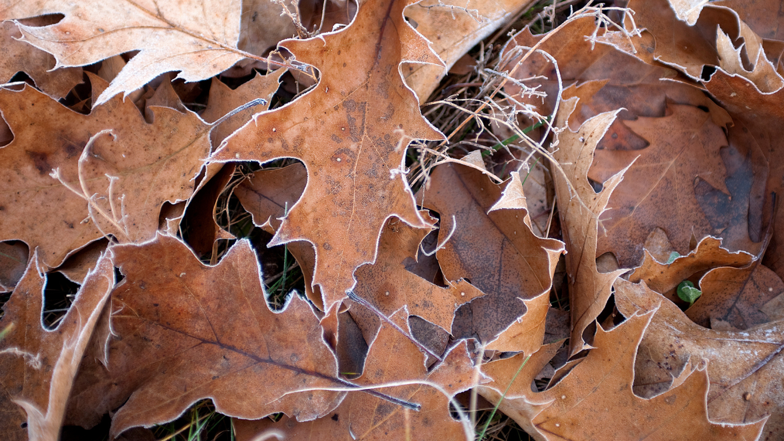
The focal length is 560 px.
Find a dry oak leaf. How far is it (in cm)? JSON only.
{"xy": [610, 398], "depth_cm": 21.2}
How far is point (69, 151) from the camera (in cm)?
23.6
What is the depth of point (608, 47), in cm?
26.4
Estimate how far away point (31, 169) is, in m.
0.231
